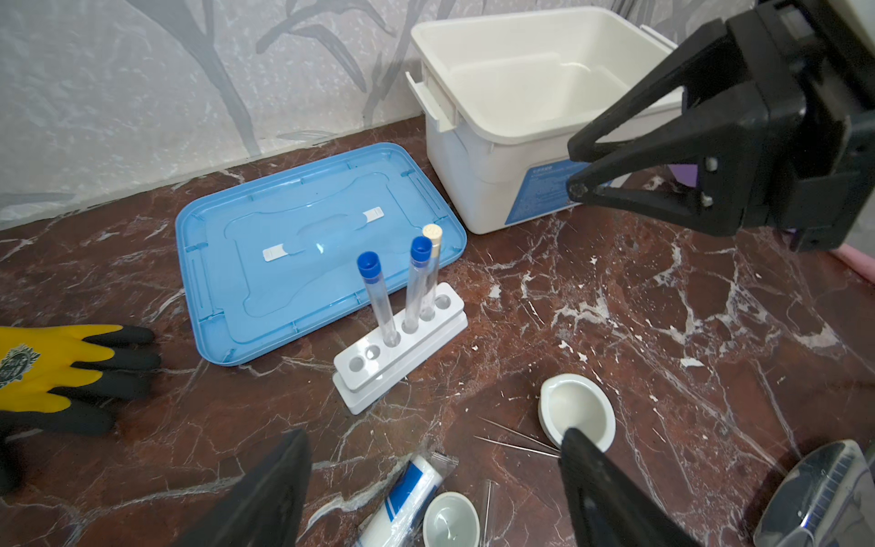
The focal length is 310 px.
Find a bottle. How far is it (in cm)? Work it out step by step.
Pixel: (411, 492)
Edges: (385, 499), (418, 520)
Span in the image = sqrt((418 - 385)**2 + (520 - 499)**2) = 39 px
True span ~ 3.1 cm
Depth = focal length * true span / span in the image = 310 * 3.1 / 39 = 24.6 cm
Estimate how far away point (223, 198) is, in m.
0.437
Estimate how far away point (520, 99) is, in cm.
52.6
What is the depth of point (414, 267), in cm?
23.3
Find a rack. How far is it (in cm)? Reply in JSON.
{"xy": [374, 379], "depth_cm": 29.2}
